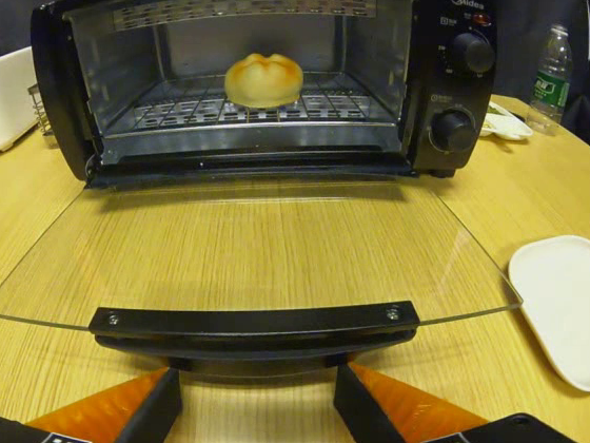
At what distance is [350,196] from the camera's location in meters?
0.25

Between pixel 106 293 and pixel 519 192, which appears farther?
pixel 519 192

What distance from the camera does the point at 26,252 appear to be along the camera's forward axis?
0.620ft

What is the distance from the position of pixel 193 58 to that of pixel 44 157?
223 mm

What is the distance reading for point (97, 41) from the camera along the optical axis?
0.19 metres

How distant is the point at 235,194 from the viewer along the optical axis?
0.25 meters

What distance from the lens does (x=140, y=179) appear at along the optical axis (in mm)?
233

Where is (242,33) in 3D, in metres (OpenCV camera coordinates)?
(-0.056, -0.252, 0.336)

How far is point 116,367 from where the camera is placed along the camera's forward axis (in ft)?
0.43

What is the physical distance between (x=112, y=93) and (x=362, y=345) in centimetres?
28.0

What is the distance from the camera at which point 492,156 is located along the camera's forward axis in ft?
1.03

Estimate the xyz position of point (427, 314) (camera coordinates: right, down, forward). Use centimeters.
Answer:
(7.0, 5.5, 16.1)

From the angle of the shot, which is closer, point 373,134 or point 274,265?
point 274,265

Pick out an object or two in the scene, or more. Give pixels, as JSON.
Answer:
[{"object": "open clear glass oven door", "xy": [248, 248]}]

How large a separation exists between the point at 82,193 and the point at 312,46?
0.32m

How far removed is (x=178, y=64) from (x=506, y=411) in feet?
1.51

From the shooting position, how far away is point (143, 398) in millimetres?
101

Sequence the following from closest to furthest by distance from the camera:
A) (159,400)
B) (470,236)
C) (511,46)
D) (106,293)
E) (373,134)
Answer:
(159,400) < (106,293) < (470,236) < (373,134) < (511,46)
